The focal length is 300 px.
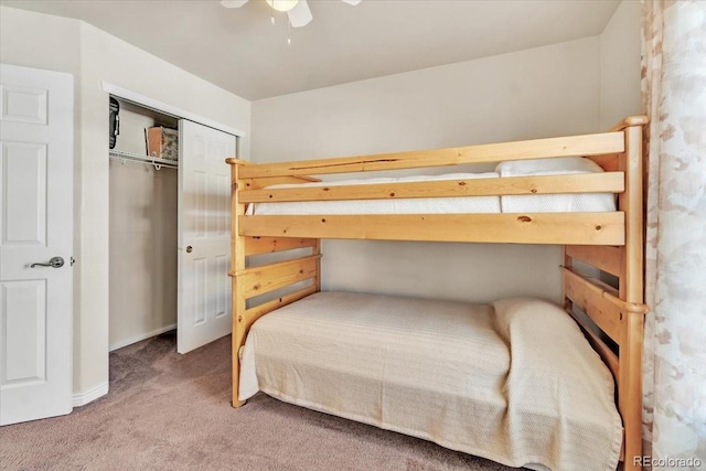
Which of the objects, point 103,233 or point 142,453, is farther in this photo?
point 103,233

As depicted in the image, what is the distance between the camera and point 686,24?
90 centimetres

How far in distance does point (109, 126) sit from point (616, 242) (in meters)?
3.17

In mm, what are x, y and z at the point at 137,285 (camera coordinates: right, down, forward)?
(-2064, 475, 2826)

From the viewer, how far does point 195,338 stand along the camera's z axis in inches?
104

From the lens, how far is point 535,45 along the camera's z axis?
2117 millimetres

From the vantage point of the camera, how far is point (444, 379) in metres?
1.38

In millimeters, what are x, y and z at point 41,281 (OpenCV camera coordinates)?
(-1803, 268, 1708)

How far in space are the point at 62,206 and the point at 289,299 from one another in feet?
4.92

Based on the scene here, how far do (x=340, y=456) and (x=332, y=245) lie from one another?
1644 mm

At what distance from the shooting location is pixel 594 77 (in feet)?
6.67

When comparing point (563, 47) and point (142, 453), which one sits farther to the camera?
point (563, 47)

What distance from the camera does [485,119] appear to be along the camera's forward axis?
229 centimetres

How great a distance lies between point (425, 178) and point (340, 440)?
143cm

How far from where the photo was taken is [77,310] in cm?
186

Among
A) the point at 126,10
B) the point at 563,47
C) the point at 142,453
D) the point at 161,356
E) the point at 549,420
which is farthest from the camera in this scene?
the point at 161,356

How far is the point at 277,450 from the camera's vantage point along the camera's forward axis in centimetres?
147

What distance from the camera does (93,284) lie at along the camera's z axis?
193cm

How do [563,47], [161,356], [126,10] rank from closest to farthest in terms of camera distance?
[126,10] < [563,47] < [161,356]

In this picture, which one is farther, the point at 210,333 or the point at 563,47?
the point at 210,333

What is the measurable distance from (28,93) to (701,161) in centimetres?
305

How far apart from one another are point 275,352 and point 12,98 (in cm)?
205

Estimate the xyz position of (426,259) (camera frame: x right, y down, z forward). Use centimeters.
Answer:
(61, 20, 244)
